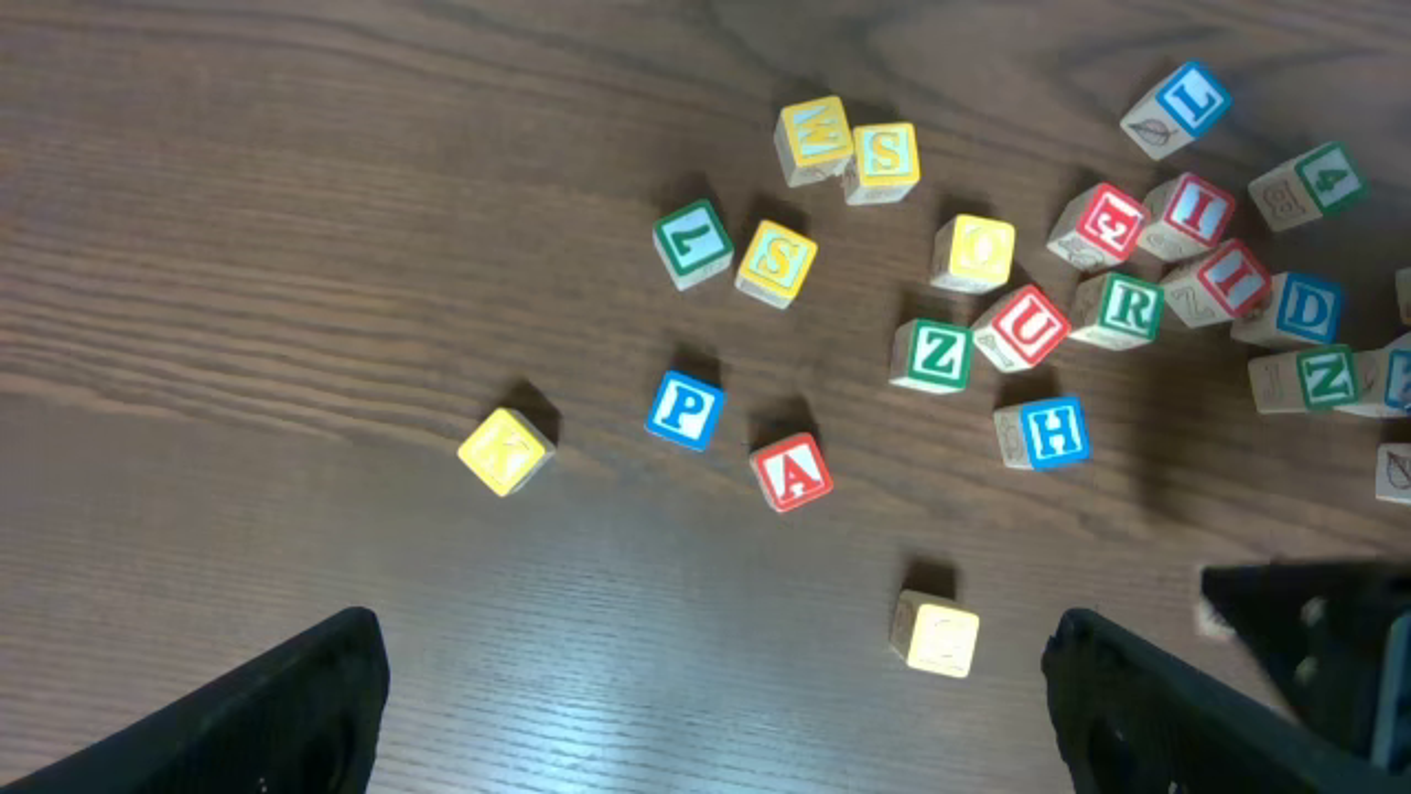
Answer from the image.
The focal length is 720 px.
The span of the yellow cube seen at (777, 263) from edge to edge is 3.0 cm.
Measured in 3D, the distance from the yellow cube seen at (777, 263) to the block seen at (1182, 106) is 22.0 cm.
From the lens, the block seen at (1182, 106) is about 35.4 cm away.
